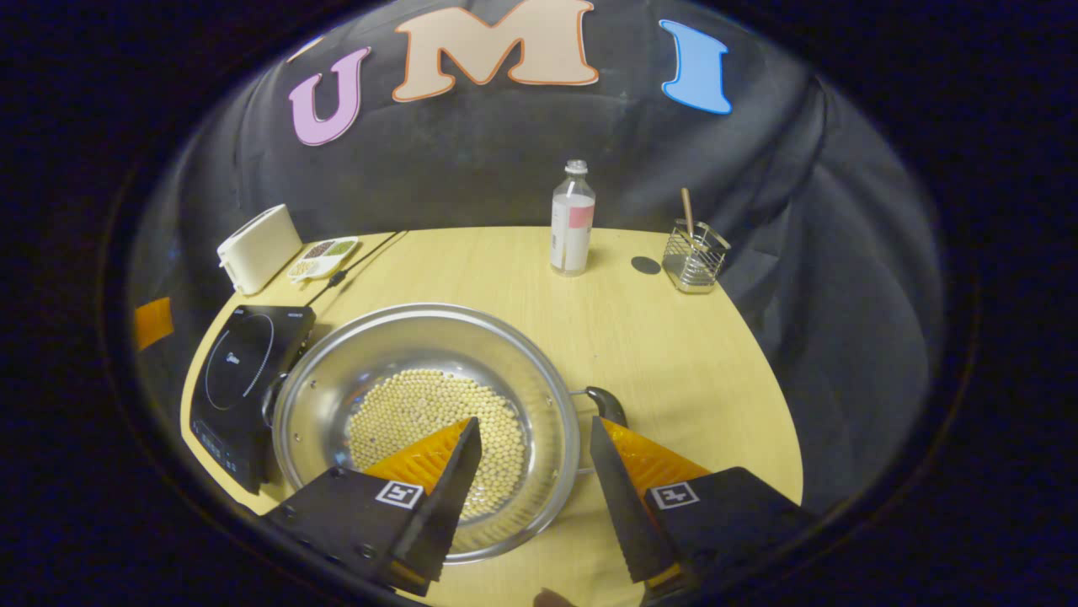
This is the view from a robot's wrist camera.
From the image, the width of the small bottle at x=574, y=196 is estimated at 5.5 centimeters.
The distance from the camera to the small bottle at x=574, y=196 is 31.8 centimeters.
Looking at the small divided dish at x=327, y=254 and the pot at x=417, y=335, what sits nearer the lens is the pot.
